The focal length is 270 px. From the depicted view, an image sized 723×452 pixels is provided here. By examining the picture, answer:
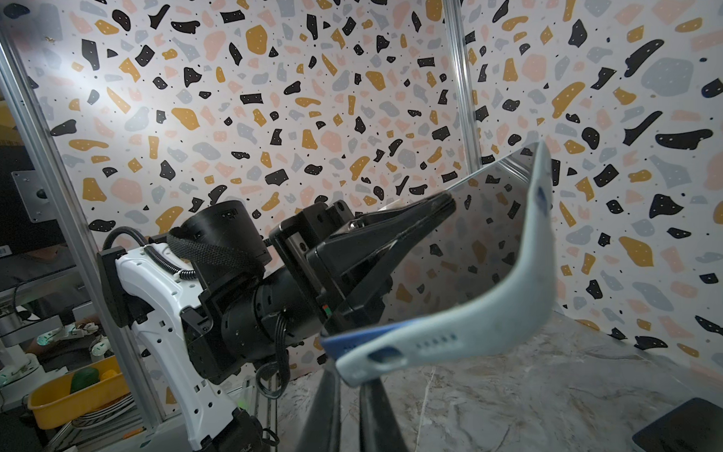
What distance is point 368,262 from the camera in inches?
6.49

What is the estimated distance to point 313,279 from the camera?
16.4 cm

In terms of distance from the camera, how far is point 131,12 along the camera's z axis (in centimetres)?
56.9

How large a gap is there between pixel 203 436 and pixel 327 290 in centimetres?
37.2

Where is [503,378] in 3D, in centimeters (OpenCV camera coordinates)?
(28.4, 28.6, 55.0)

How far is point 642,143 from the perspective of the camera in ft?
1.598

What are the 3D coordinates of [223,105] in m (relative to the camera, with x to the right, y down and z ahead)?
(-0.344, -0.281, 0.643)

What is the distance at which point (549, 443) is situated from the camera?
0.423 metres

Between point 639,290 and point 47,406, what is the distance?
1313 mm

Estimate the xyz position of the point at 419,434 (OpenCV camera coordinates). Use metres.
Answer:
(0.102, 0.345, 0.480)

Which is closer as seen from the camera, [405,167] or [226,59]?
[226,59]

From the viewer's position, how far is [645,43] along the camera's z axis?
451 millimetres

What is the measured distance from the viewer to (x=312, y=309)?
17.5 centimetres

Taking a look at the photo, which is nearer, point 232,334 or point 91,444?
point 232,334

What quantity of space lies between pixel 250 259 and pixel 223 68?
2.060 ft

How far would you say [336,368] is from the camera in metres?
0.083

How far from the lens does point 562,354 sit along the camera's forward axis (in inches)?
22.58

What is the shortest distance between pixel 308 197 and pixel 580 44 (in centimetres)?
65.9

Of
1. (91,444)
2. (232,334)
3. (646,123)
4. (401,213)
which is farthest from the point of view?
(91,444)

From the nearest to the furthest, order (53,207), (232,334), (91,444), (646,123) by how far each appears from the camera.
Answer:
(232,334)
(646,123)
(53,207)
(91,444)

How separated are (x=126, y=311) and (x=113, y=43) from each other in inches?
22.54

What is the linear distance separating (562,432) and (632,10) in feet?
2.153
